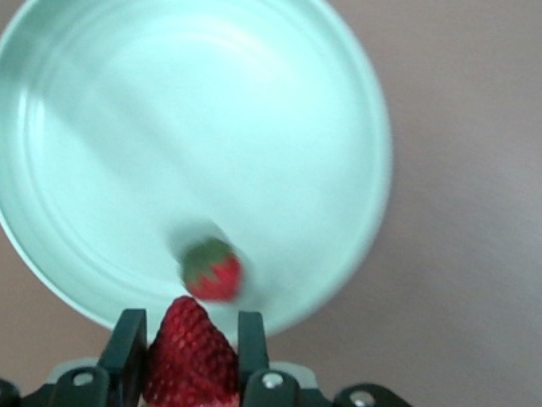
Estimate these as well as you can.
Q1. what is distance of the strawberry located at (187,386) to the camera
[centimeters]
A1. Roughly 14.0 centimetres

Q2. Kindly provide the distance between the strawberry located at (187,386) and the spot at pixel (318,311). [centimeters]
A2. Roughly 16.2 centimetres

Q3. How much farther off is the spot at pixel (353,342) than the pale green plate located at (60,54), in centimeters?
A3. Roughly 5.5 centimetres

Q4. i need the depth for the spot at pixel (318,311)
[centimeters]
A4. Roughly 29.4 centimetres

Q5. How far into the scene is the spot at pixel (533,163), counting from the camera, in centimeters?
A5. Roughly 26.2 centimetres

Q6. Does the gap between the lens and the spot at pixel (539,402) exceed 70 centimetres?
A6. No

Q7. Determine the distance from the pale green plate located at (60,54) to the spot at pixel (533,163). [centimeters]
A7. Roughly 23.8 centimetres

